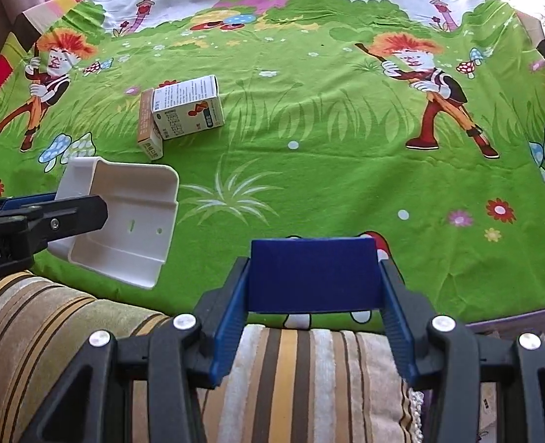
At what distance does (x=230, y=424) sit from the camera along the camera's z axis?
0.121 m

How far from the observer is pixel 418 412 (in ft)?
0.508

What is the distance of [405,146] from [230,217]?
0.181 metres

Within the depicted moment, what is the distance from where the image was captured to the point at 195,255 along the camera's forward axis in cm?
23.9

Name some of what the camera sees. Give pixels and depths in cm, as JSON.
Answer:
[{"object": "dark blue box", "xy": [313, 272], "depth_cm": 10.6}, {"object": "striped cushion", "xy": [291, 376], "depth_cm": 14.9}]

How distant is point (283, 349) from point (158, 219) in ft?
0.331

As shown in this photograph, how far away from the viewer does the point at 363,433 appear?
12.3cm

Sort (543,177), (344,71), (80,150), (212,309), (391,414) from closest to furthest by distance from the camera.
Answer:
(212,309), (391,414), (543,177), (80,150), (344,71)

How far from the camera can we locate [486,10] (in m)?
0.316

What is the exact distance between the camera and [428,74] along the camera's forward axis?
33.0cm

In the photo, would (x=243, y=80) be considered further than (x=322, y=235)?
Yes

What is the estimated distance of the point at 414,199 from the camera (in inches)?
9.72

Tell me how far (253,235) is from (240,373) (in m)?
0.120

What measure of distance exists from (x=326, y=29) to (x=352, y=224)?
333 mm

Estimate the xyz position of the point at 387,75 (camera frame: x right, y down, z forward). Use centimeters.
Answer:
(14.3, -18.4, 33.2)

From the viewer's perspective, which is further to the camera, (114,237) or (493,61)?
(493,61)

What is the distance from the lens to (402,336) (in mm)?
74

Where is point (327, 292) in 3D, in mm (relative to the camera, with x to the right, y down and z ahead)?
(19, 25, 103)
